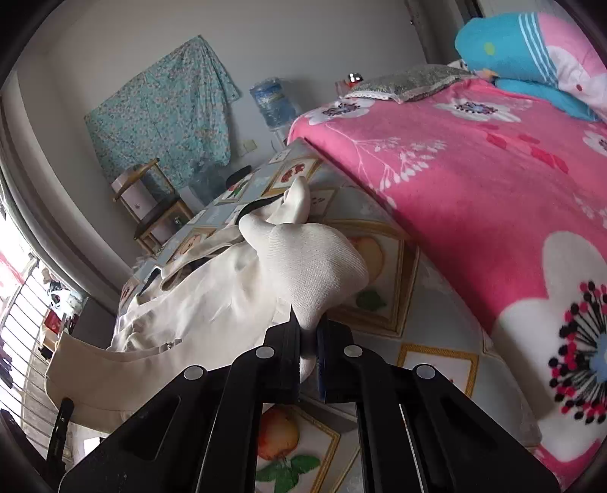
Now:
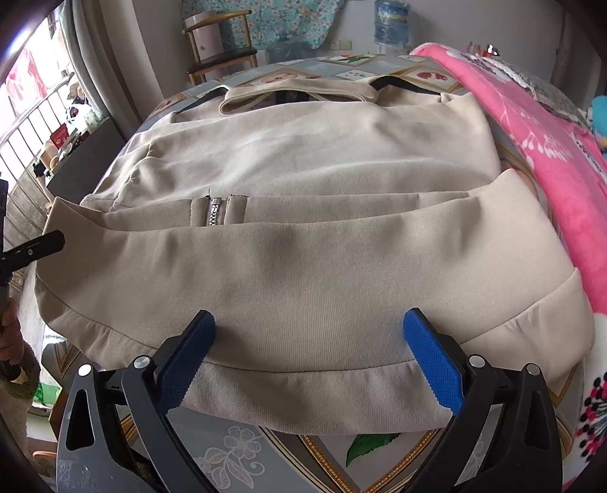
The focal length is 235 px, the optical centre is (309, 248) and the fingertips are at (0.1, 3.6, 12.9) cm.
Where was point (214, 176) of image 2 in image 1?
[172, 336]
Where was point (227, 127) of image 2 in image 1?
[170, 301]
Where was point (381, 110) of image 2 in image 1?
[238, 248]
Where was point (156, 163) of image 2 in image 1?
[140, 336]
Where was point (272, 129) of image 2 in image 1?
[191, 295]
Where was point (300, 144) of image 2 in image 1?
[205, 301]
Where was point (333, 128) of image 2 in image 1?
[218, 280]
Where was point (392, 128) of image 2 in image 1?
[244, 261]
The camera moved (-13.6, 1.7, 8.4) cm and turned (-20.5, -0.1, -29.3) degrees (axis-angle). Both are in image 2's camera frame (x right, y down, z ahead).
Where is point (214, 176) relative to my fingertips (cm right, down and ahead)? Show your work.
In image 1: (172, 336)
Lens distortion: too large to triangulate
Depth ≈ 18.5 cm
Right of the camera ≈ -8.2 cm
Down from the camera ≈ -6.3 cm
Offset = (right, down, depth) − fingertips = (-8.2, -6.3, 18.5) − (0.1, 3.6, 12.9) = (-8.3, -9.9, 5.6) cm
Between the fingers? no
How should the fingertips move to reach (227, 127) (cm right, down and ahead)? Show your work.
In image 1: (170, 301)
Lens distortion: too large to triangulate
Depth ≈ 22.4 cm
Right of the camera ≈ -9.0 cm
Down from the camera ≈ -13.5 cm
Offset = (right, down, depth) − fingertips = (-9.0, -13.5, 22.4) − (0.1, 3.6, 12.9) = (-9.1, -17.1, 9.5) cm
Between the fingers? no
